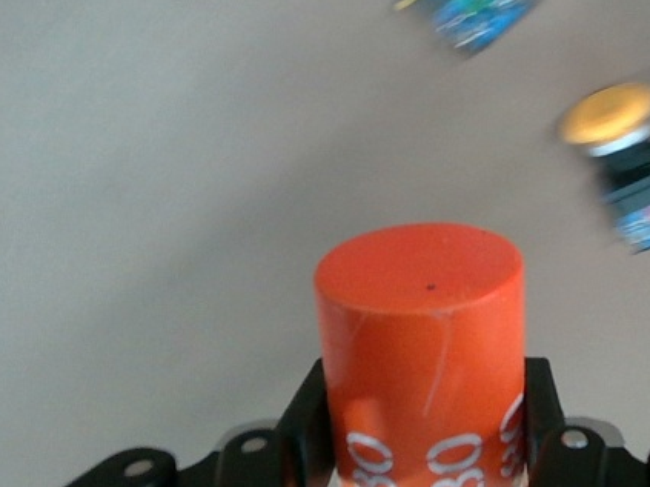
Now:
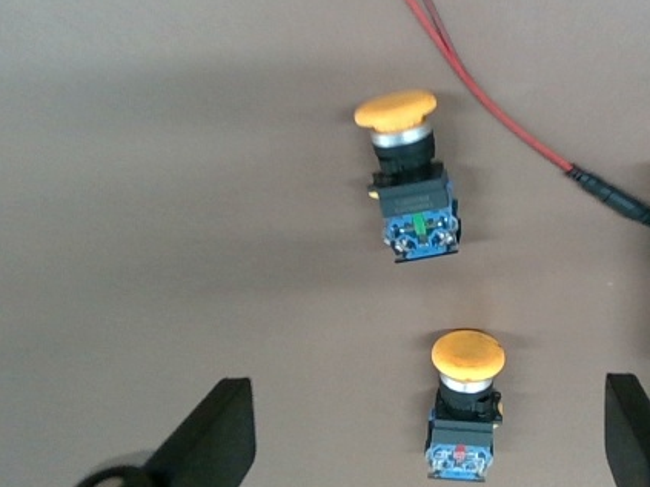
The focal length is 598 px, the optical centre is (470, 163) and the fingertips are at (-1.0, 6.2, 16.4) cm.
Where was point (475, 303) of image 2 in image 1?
[591, 57]
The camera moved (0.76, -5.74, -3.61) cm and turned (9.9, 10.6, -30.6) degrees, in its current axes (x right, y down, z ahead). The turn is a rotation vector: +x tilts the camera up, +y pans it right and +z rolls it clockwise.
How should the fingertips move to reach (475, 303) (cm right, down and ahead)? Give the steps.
In image 1: (591, 57)
Lens distortion: small
Without the rotation = (591, 57) rotated by (-9.9, -10.6, 30.6) degrees = (492, 203)
Parallax in y = 203 - 303 = -100 px
Pixels from centre = 203 - 163 = 40 px
Depth = (focal length * move down - pixels from centre * move ahead) / parallax = (598 * (-5.74) - 40 * (-3.61)) / (-100) = (-3432.52 - (-144.4)) / (-100) = -3288.12 / (-100) = 32.9 cm
Right of the camera = (x - centre x) * depth / focal length = (475 - 470) * 32.9 / 598 = 0.3 cm
Down from the camera = (y - centre y) * depth / focal length = (303 - 163) * 32.9 / 598 = 7.7 cm
Offset = (right, down, depth) - fingertips = (0.3, 7.7, 32.9) - (-1.0, 6.2, 16.4) = (1.3, 1.5, 16.5) cm
Between the fingers? no
